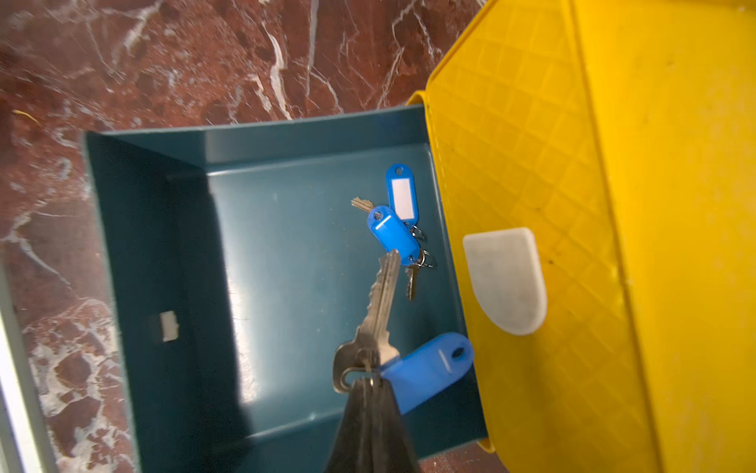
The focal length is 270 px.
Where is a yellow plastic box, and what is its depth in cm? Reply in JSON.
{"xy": [589, 102], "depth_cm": 7.4}
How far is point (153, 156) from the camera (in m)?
0.151
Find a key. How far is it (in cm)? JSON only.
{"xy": [368, 352], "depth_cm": 10.3}
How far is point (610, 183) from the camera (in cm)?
7.4
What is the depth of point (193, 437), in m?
0.159
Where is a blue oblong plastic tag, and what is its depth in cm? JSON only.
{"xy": [400, 178], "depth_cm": 20.8}
